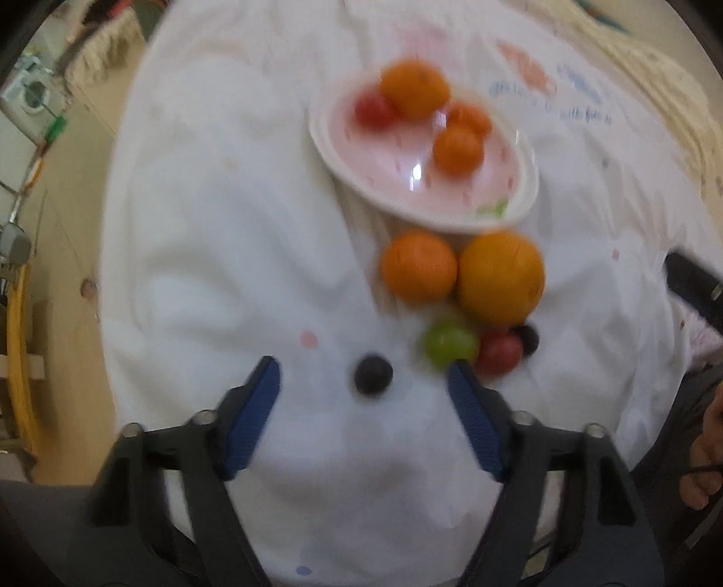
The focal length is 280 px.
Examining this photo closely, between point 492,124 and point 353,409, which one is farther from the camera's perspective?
point 492,124

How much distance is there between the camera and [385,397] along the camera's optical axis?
15.1 cm

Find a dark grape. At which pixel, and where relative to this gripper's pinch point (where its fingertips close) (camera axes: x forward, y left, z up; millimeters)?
(373, 374), offset (17, -6, -11)

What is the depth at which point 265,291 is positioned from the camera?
149 millimetres

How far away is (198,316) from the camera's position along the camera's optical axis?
0.452 ft

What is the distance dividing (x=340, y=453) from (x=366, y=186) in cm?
15.6

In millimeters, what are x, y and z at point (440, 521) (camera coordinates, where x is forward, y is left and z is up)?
(118, -46, -137)

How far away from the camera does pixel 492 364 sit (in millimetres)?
150

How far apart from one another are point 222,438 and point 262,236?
4.70 inches

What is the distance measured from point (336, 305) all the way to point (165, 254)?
0.12 m

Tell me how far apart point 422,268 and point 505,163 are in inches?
6.17

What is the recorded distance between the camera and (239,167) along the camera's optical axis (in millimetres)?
163

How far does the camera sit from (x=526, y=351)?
0.16 m

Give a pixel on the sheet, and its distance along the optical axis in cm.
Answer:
[204,271], 14.3 cm

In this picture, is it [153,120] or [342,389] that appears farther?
[153,120]

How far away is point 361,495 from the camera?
121mm

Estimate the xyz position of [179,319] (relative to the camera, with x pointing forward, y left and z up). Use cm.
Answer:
(13.6, 10.7, -1.7)

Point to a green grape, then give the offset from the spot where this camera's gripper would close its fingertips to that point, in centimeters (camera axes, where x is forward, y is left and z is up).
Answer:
(450, 344), offset (2.0, -5.0, 0.4)

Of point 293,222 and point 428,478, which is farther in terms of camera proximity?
point 293,222

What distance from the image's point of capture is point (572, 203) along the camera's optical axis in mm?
201
